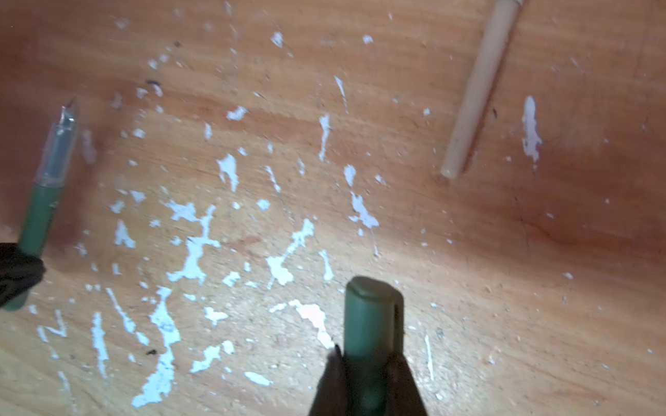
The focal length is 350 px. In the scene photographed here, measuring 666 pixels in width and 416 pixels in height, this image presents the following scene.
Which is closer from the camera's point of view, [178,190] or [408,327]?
[408,327]

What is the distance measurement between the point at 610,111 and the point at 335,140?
0.431 feet

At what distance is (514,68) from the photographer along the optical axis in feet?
0.51

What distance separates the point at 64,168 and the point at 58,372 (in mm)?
133

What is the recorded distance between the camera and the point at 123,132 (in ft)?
0.72

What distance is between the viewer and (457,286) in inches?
6.70

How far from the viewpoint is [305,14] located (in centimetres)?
18.2

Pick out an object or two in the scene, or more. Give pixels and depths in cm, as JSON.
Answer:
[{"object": "green cap", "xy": [374, 320], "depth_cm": 8.7}]

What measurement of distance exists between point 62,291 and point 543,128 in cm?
29.4

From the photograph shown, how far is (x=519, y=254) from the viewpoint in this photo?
0.527 feet

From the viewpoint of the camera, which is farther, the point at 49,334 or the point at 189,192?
the point at 49,334

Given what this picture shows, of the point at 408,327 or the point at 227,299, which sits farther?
the point at 227,299

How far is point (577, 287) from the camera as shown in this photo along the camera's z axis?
15.4 centimetres

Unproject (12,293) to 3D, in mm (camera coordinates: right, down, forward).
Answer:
(-165, 40, 203)

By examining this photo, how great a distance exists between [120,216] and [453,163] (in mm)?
197

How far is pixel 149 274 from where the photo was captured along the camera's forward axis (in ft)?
0.73

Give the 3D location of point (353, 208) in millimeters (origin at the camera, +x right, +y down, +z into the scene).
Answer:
(11, -1, 183)

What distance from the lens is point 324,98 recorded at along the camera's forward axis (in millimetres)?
182
